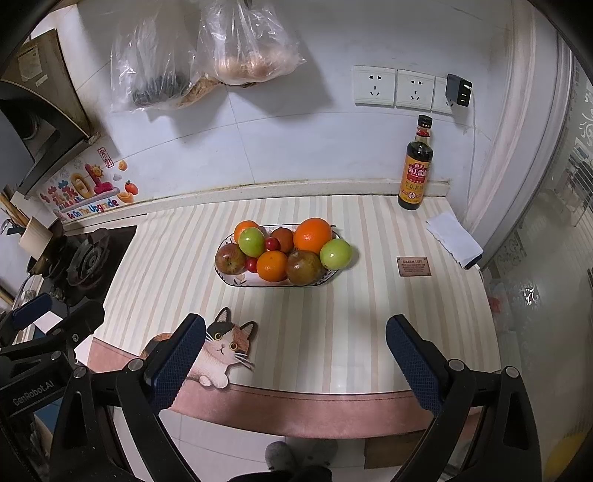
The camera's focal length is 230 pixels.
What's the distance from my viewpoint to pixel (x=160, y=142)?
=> 47.9 centimeters
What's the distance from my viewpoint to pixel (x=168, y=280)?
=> 50.3 centimeters
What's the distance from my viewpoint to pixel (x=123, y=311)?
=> 46.1 centimeters
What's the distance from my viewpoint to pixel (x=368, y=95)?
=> 37.1 centimeters
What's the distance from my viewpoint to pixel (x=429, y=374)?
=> 6.6 centimeters
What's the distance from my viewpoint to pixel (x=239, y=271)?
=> 47.5 centimeters
